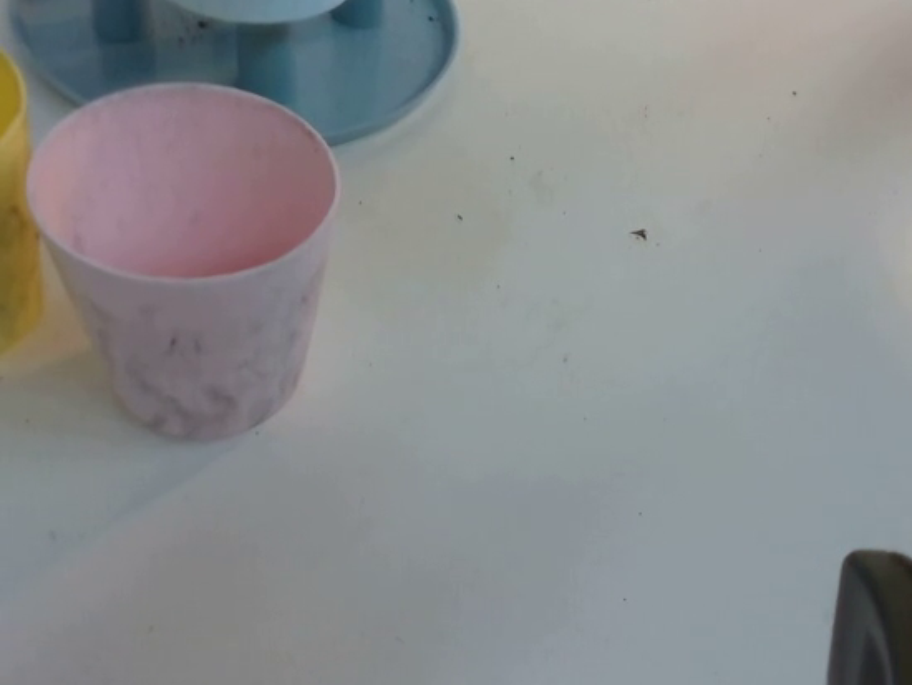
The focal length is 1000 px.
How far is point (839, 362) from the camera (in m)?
0.400
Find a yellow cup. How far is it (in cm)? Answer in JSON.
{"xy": [27, 301], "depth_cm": 32.5}
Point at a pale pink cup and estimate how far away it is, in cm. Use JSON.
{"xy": [183, 199], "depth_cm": 31.2}
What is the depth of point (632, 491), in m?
0.343
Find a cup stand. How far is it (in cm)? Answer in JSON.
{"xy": [355, 67], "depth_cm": 45.3}
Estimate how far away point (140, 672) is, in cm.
27.6
